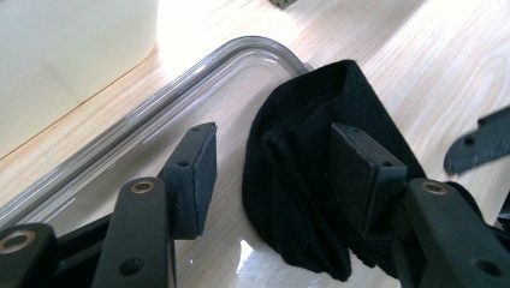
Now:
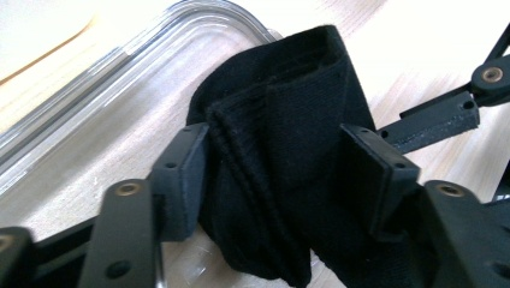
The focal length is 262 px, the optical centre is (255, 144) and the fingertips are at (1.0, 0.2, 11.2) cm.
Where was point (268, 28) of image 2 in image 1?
[303, 62]
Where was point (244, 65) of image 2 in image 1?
[287, 94]
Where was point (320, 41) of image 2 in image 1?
[343, 72]
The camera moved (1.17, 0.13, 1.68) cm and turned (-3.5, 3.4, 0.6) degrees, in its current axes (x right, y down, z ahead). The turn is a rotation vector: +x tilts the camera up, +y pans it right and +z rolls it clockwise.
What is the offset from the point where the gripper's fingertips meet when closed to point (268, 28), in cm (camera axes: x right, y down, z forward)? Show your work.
In image 1: (303, 62)
Lens distortion: small
Corrected for the turn = (303, 62) rotated by (3.5, -3.4, -0.6) degrees = (287, 44)
Parallax in x = 287 − 268 = 19 px
Pixels from centre = 287 − 255 = 32 px
Depth = (focal length × move right − pixels from centre × move ahead) ÷ parallax = (262 × 1.17 − 32 × 1.68) ÷ 19 = (306.54 − 53.76) ÷ 19 = 252.78 ÷ 19 = 13.3 cm
Right of the camera = (x − centre x) × depth ÷ focal length = (268 − 255) × 13.3 ÷ 262 = 0.7 cm
Down from the camera = (y − centre y) × depth ÷ focal length = (28 − 144) × 13.3 ÷ 262 = -5.9 cm
Offset = (right, down, depth) − fingertips = (0.7, -5.9, 13.3) − (1.0, 0.2, 11.2) = (-0.3, -6.1, 2.1) cm
Between the fingers? no
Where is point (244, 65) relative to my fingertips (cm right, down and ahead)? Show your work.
In image 1: (287, 94)
Lens distortion: small
Corrected for the turn = (287, 94) rotated by (3.5, -3.4, -0.6) degrees = (271, 77)
Parallax in x = 271 − 244 = 27 px
Pixels from centre = 271 − 255 = 16 px
Depth = (focal length × move right − pixels from centre × move ahead) ÷ parallax = (262 × 1.17 − 16 × 1.68) ÷ 27 = (306.54 − 26.88) ÷ 27 = 279.66 ÷ 27 = 10.4 cm
Right of the camera = (x − centre x) × depth ÷ focal length = (244 − 255) × 10.4 ÷ 262 = -0.4 cm
Down from the camera = (y − centre y) × depth ÷ focal length = (65 − 144) × 10.4 ÷ 262 = -3.1 cm
Offset = (right, down, depth) − fingertips = (-0.4, -3.1, 10.4) − (1.0, 0.2, 11.2) = (-1.4, -3.3, -0.8) cm
Between the fingers? no
